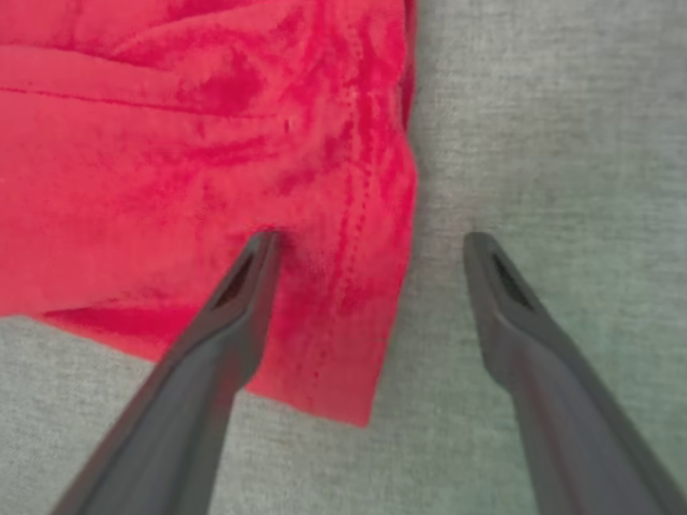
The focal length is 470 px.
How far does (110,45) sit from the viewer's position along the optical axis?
123mm

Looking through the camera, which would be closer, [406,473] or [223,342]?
[223,342]

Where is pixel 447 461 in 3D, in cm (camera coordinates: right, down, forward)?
(2.5, 4.9, 11.6)

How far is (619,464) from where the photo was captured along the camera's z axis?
61 millimetres

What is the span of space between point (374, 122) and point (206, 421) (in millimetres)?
69

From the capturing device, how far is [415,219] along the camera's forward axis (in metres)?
0.109

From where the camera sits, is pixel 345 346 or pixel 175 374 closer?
pixel 175 374

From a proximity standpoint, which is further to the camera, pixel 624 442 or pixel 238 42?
pixel 238 42

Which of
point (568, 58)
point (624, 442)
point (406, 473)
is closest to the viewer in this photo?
point (624, 442)

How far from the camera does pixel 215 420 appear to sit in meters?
0.075

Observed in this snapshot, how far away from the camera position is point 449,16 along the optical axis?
0.102m

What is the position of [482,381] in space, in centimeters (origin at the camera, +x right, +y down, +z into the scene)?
(3.3, 2.9, 11.1)

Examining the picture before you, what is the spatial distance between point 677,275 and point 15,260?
17.2 centimetres

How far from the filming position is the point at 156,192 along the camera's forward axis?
0.123m

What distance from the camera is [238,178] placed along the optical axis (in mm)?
114

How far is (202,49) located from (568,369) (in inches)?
4.18

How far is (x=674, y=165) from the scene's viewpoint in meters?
0.094

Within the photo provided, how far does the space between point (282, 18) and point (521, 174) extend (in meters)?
0.066

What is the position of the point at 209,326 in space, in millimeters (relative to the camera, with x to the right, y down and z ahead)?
(-23, 12, 83)

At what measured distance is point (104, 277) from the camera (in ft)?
0.424

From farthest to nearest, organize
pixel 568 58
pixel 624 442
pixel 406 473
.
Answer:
1. pixel 406 473
2. pixel 568 58
3. pixel 624 442

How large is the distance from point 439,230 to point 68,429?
12.6cm

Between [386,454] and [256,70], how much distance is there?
0.329 feet
